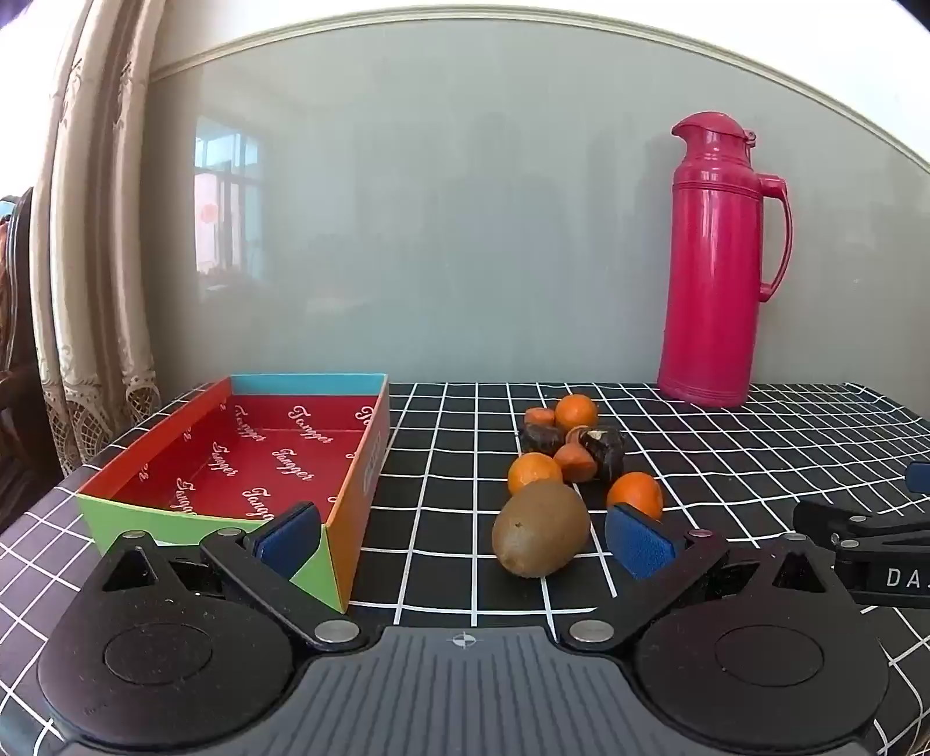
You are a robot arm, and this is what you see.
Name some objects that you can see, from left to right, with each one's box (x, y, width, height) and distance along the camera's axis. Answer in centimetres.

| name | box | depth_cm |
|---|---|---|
| colorful open box | [77, 374, 312, 238] | 36.7 |
| brown kiwi fruit | [492, 480, 99, 97] | 22.0 |
| orange tangerine | [507, 452, 56, 43] | 29.2 |
| brown nut | [519, 423, 45, 34] | 36.1 |
| brown nut | [524, 407, 32, 19] | 41.1 |
| brown nut | [553, 443, 44, 40] | 32.1 |
| brown nut | [579, 428, 47, 56] | 31.8 |
| orange tangerine | [606, 472, 57, 48] | 26.2 |
| pink thermos | [658, 112, 134, 295] | 46.0 |

